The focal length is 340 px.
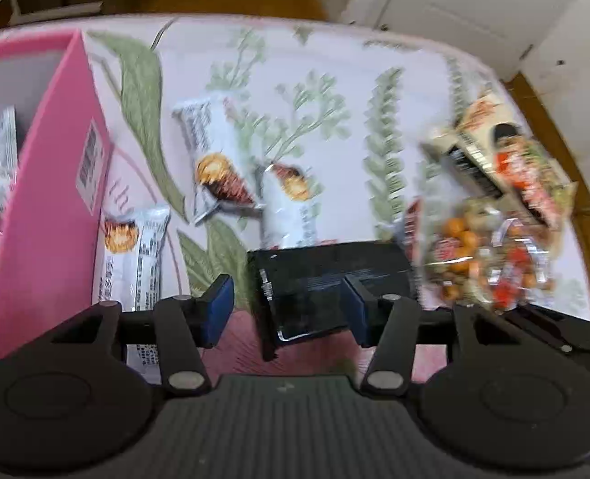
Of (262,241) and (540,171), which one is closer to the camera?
(262,241)

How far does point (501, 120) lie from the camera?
0.287m

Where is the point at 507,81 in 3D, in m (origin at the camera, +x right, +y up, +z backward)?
(1.117, 0.782, -1.366)

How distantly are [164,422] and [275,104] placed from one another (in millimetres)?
269

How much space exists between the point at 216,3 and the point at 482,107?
1162mm

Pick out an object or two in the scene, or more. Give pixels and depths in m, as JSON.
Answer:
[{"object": "pink box", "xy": [52, 195], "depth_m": 0.122}, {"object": "black box", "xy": [324, 286], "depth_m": 0.185}]

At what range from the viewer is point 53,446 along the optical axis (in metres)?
0.038

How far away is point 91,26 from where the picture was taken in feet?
0.920

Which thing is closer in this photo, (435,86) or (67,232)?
(67,232)

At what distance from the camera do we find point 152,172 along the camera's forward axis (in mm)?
224

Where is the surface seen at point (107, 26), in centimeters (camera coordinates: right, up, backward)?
(-21.3, 23.7, -28.4)

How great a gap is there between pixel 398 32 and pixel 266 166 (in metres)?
1.242

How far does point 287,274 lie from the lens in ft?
0.585

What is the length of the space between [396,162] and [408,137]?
37mm

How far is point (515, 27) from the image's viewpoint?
1.047 meters

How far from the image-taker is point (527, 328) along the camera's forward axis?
0.174 metres

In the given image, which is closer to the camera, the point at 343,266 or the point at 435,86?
the point at 343,266

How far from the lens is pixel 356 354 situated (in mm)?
210
